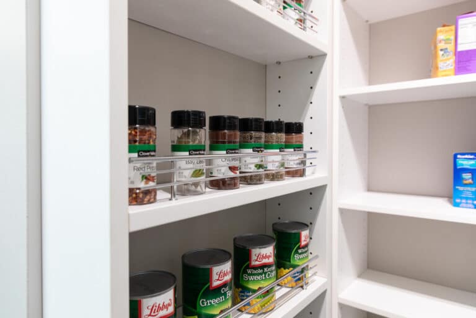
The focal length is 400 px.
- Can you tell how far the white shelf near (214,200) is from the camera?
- Roughly 19.6 inches.
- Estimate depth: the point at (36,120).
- 18.5 inches, roughly.
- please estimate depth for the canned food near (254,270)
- It's about 24.0 inches away.
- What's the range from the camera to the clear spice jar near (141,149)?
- I'd estimate 17.6 inches.
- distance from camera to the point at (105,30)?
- Around 15.2 inches.
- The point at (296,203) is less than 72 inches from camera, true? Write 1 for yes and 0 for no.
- 1
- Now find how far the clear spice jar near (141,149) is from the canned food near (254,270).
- Roughly 10.8 inches in a straight line.
